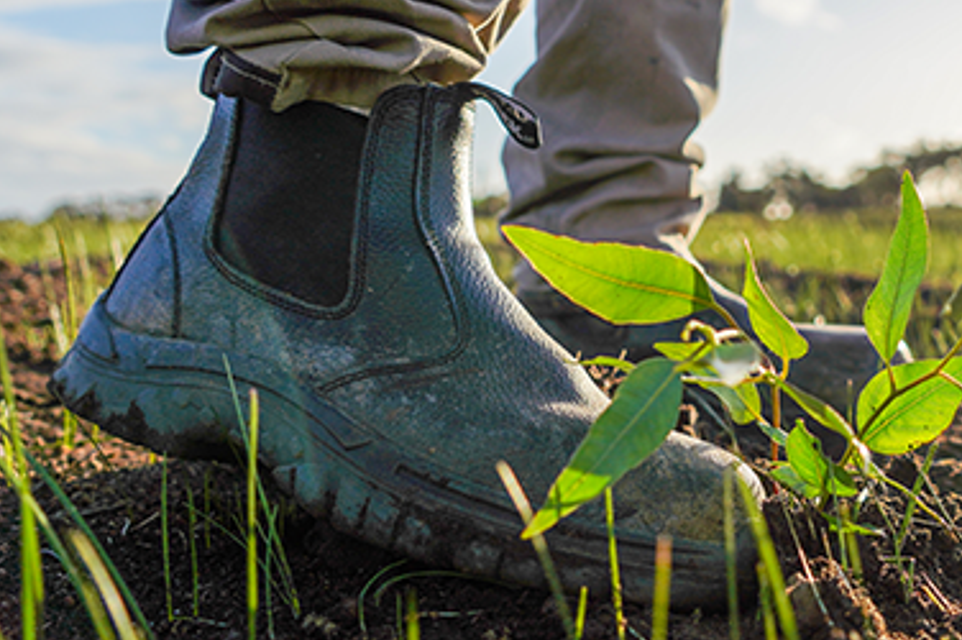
Measured from the camera, the black work boot seen at [374, 352] is 49.9 centimetres away.
Of the rubber outsole seen at [344, 464] and the green leaf seen at [615, 277], the one with the larger depth is the rubber outsole.
From the viewpoint of this photo, point [397, 423] is 48.4 centimetres away.
The z-distance from the camera to the young plant is 43.3 centimetres.
Measured from the camera, point [466, 451] is 47.6 centimetres away.
Point [264, 226] appears at a camera distance of 52.5 centimetres.
Relative to the camera, point [694, 508] sits at a depth of 45.5 centimetres.
